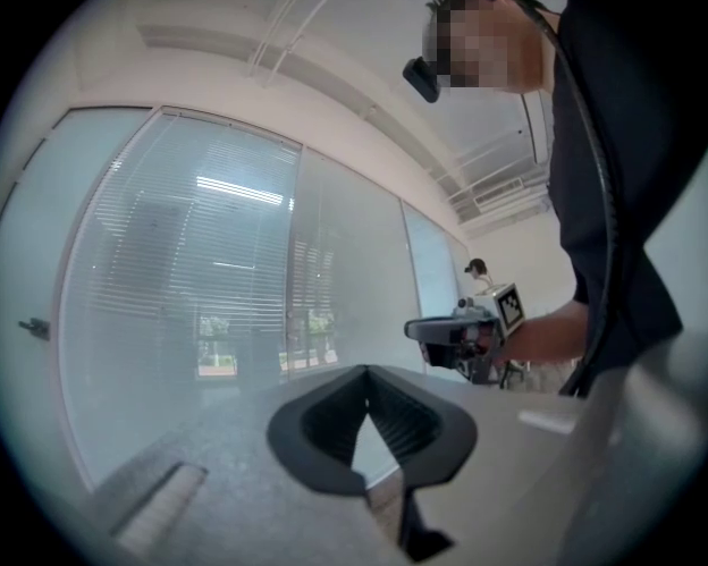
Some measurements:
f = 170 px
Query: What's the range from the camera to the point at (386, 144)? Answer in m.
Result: 1.73 metres
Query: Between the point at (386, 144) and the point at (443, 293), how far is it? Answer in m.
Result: 1.86 metres
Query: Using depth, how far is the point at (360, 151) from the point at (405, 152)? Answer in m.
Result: 1.13 metres
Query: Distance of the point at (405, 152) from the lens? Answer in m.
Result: 2.00 metres
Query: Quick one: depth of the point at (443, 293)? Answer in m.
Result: 1.59 metres
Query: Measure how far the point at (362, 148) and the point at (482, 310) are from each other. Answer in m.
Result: 1.76 metres
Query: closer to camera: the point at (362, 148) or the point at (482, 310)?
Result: the point at (482, 310)
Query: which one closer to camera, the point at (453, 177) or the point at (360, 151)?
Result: the point at (360, 151)
